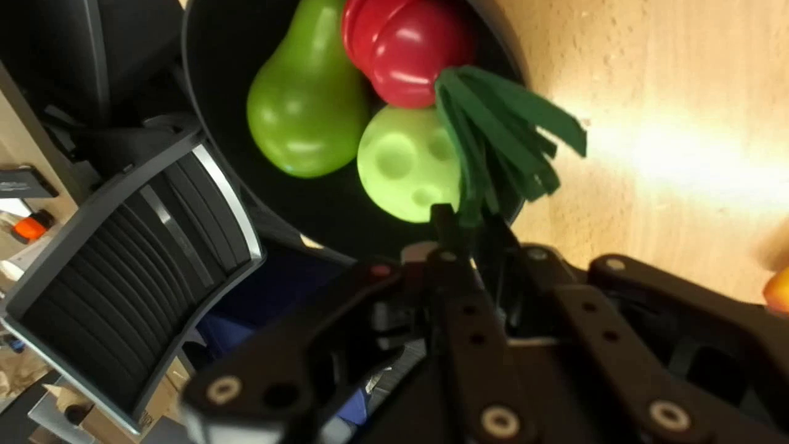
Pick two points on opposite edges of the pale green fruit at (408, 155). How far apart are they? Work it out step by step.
Real span ≈ 5.4 cm
Edges: (408, 109), (408, 221)
Apparent span = 221 - 109 = 112 px
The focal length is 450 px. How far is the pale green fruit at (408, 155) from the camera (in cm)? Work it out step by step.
Depth = focal length * real span / apparent span = 450 * 5.4 / 112 = 21.7 cm
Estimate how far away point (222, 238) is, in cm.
126.6
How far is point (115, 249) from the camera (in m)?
0.988
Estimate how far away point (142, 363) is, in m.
1.048
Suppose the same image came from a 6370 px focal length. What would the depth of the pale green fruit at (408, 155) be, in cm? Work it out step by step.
Depth = focal length * real span / apparent span = 6370 * 5.4 / 112 = 307.1 cm
